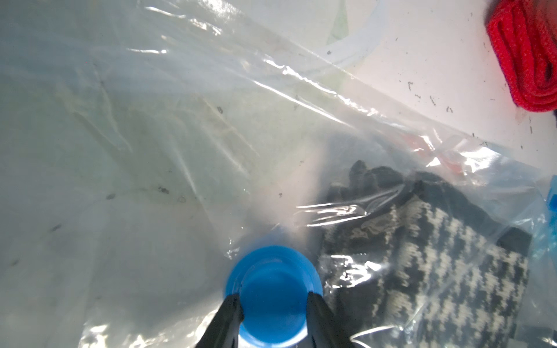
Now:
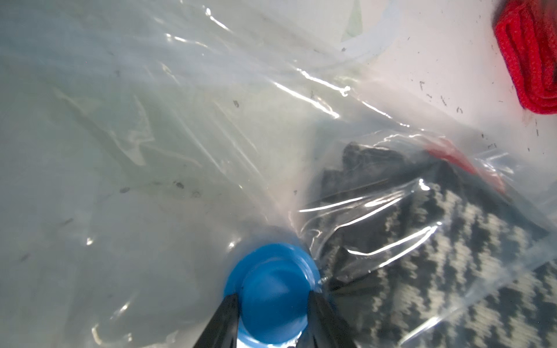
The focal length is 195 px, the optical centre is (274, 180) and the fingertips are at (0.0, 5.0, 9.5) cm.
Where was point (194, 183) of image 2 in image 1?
[179, 188]
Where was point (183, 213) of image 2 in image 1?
[172, 217]
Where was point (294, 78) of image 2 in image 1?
[278, 83]
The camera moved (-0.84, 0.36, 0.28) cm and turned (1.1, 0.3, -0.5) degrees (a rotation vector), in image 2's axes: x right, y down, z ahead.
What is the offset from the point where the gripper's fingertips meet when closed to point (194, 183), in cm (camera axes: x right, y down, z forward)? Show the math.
Same point in image 1: (179, 188)
Lens distortion: small
Without the rotation = (179, 188) rotated by (-1.1, -0.3, 0.5) degrees = (178, 191)
Disparity in x = 178 - 194 = -16 px
Pixels from centre = 178 - 274 = -96 px
Depth = (focal length * move right - pixels from centre * move ahead) / disparity = (195 * (-0.84) - (-96) * 0.28) / (-16) = (-163.8 - (-26.88)) / (-16) = -136.92 / (-16) = 8.6 cm
Right of the camera = (x - centre x) * depth / focal length = (194 - 274) * 8.6 / 195 = -3.5 cm
Down from the camera = (y - centre y) * depth / focal length = (183 - 180) * 8.6 / 195 = 0.1 cm
Offset = (right, down, depth) - fingertips = (-3.5, 0.1, 8.6) - (0.0, 5.0, 9.5) = (-3.5, -4.9, -0.9) cm
Between the fingers? no
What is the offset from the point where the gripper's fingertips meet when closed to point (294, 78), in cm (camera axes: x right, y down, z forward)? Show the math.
Same point in image 1: (278, 83)
Lens distortion: small
Without the rotation = (278, 83) rotated by (-1.1, -0.3, 0.5) degrees = (278, 88)
Disparity in x = 278 - 294 = -16 px
Pixels from centre = 278 - 274 = 4 px
Depth = (focal length * move right - pixels from centre * move ahead) / disparity = (195 * (-0.84) - 4 * 0.28) / (-16) = (-163.8 - 1.12) / (-16) = -164.92 / (-16) = 10.3 cm
Right of the camera ~ 1.0 cm
Down from the camera ~ -5.0 cm
Offset = (right, down, depth) - fingertips = (1.0, -5.0, 10.3) - (0.0, 5.0, 9.5) = (1.0, -10.0, 0.8) cm
Between the fingers? no
